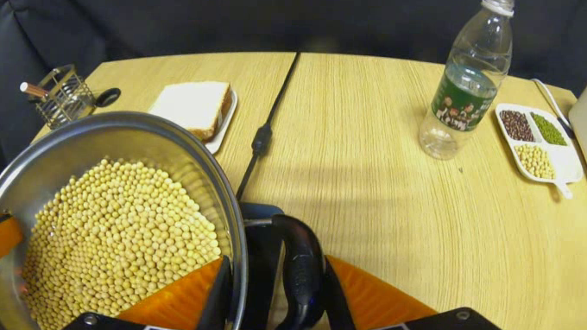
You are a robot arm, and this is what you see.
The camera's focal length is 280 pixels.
What's the camera's distance to the spot at [311, 88]? I'd estimate 43.7cm.
Okay, the spot at [191, 177] versus the spot at [382, 204]: which one's closer to the camera? The nearer one is the spot at [191, 177].
Estimate depth: the spot at [441, 187]. Close to 30.4cm.
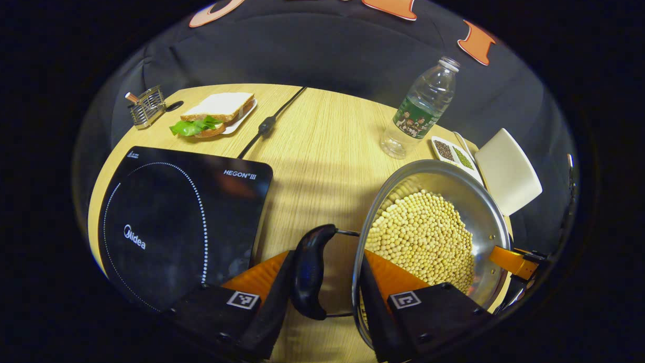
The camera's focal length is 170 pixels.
What's the camera's distance to the spot at [298, 277]? I'd estimate 9.8cm.
Okay, the spot at [335, 78] versus the spot at [276, 216]: which one's closer to the camera? The nearer one is the spot at [276, 216].
Estimate depth: the spot at [417, 150]. Close to 29.3cm.
